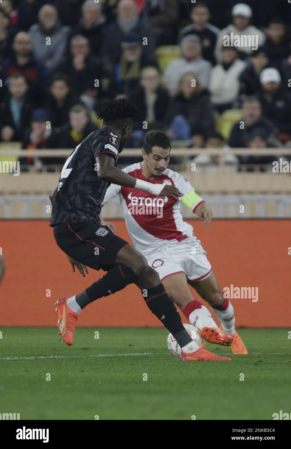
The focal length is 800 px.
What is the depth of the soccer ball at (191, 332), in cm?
700.0
